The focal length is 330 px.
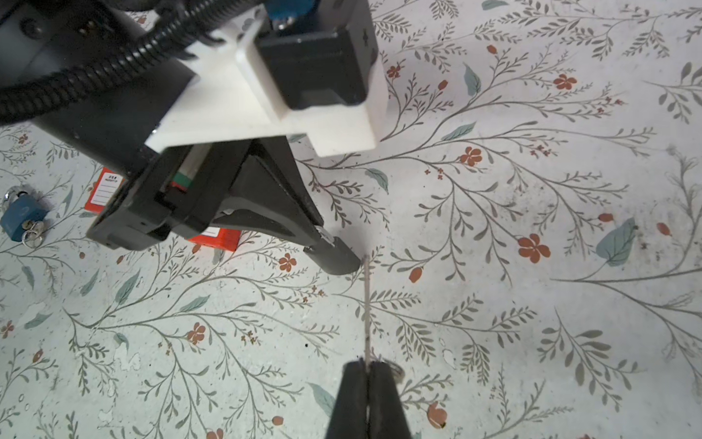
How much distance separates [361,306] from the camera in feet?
0.790

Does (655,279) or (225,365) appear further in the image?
(225,365)

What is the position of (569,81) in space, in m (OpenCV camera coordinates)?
(0.169, -0.100, 0.237)

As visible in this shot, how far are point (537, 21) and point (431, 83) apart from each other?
0.101 meters

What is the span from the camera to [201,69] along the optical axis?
0.120m

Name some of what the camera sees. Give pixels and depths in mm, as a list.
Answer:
- blue padlock [23,213]: 363 mm
- key [368,310]: 231 mm

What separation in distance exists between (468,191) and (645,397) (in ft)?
0.481

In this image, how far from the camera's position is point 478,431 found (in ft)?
0.653

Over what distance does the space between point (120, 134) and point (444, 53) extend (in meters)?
0.253

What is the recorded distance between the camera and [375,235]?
9.91 inches

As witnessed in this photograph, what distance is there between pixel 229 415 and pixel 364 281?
0.129 meters

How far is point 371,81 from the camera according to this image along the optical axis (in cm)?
10.5

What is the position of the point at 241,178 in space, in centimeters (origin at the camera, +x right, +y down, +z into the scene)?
(-4.9, -1.8, 15.2)

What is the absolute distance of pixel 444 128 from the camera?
25.9cm

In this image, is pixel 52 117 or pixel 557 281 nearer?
pixel 52 117

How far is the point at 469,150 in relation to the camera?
247 mm

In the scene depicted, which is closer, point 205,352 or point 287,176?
point 287,176

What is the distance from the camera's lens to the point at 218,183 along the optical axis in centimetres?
14.2
